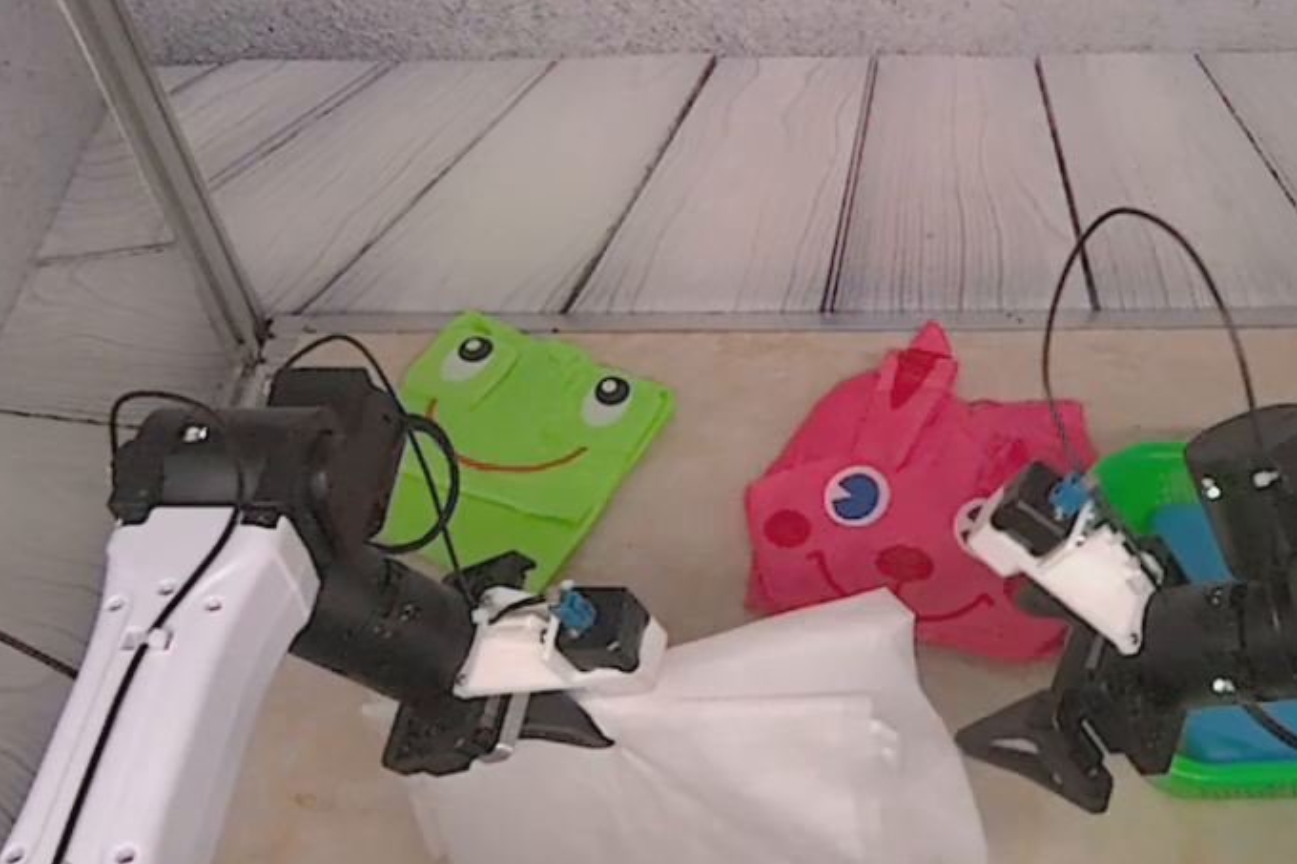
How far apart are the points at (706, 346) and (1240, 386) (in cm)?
45.0
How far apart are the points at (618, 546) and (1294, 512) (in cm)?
61.1
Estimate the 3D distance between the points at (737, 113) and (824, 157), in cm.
7.9
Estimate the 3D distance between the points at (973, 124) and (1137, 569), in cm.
52.7
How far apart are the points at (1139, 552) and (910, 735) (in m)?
0.145
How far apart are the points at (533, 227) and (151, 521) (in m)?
0.702
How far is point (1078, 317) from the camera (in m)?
1.267
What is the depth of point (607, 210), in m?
1.184
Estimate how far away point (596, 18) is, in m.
1.057
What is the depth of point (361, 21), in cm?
105.2
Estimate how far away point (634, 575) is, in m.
1.080
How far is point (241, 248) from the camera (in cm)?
121.2
